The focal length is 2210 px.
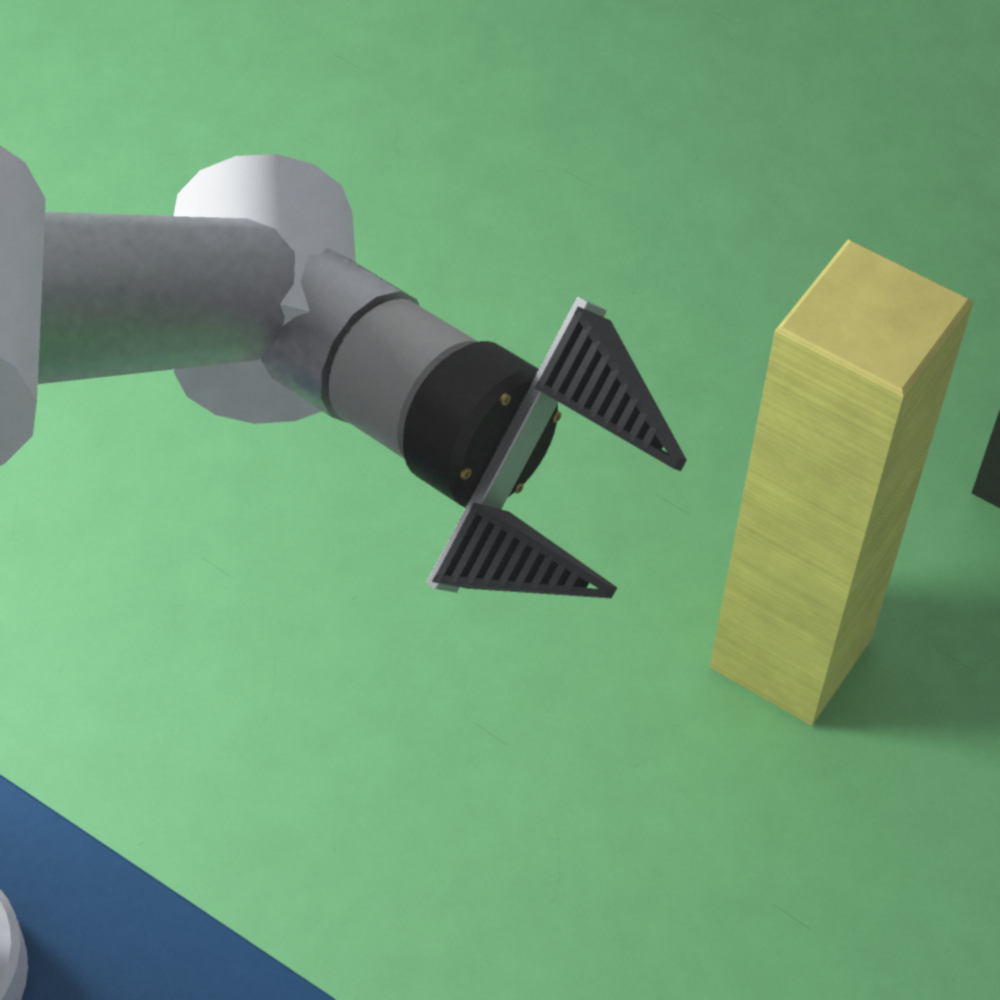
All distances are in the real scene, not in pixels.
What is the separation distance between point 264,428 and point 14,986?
4.051 ft

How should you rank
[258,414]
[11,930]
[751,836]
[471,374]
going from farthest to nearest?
1. [751,836]
2. [11,930]
3. [258,414]
4. [471,374]

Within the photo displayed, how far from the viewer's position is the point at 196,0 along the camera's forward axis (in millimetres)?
2694

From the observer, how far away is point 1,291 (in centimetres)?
70.0

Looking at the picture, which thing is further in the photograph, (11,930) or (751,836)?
(751,836)

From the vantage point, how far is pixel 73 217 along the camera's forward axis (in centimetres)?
80.4

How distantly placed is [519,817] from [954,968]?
41.5cm

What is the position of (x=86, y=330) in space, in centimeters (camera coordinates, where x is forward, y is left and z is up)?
(77.5, 14.5, 5.9)

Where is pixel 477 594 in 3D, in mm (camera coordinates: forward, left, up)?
(2199, 22, -94)

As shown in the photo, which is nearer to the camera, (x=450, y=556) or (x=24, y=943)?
(x=450, y=556)

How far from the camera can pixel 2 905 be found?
1.135 metres

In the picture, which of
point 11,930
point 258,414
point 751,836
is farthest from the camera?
point 751,836

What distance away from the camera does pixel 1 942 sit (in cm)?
112.3

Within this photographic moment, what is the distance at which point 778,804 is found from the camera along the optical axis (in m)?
2.070

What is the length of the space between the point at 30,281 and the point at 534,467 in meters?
0.275

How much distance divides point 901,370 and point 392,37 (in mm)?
1142

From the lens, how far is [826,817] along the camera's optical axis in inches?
81.24

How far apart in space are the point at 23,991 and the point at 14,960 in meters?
0.029

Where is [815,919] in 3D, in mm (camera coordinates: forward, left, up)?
(2003, -286, -380)

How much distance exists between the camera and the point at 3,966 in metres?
1.116

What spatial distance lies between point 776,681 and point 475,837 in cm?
32.2

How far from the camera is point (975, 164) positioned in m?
2.564
